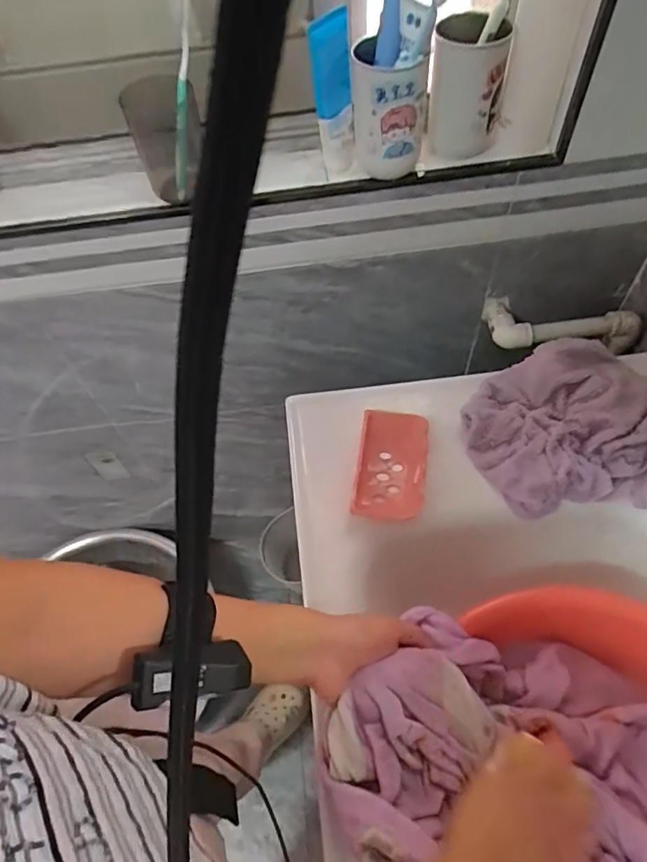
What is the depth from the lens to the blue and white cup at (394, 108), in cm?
59.4
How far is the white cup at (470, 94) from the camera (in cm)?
59.6
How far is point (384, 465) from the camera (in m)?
0.599
